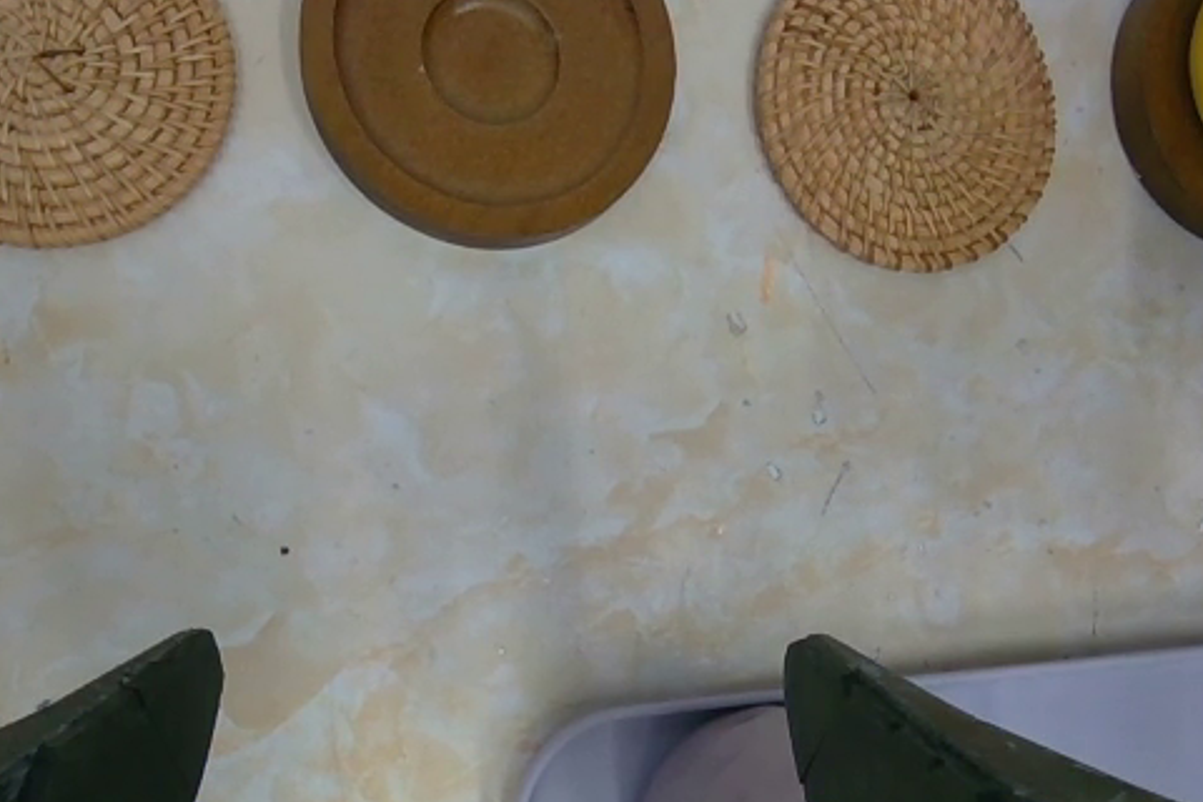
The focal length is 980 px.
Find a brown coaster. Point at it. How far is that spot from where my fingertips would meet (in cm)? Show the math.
Where the fingertips would meet: pixel (502, 661), depth ≈ 14.9 cm
Brown coaster: pixel (487, 71), depth ≈ 28.0 cm
Ahead = object depth - fingertip depth = 28.0 - 14.9 = 13.1 cm
Right of the fingertips ≈ -0.4 cm
Down from the fingertips ≈ -15.3 cm
Straight-line distance = √(ahead² + right² + down²) = √(13.1² + (-0.4)² + (-15.3)²) = 20.1 cm
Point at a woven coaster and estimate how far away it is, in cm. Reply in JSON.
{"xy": [903, 88], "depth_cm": 30.9}
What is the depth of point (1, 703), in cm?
25.9
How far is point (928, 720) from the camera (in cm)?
10.5
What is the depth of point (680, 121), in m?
0.299
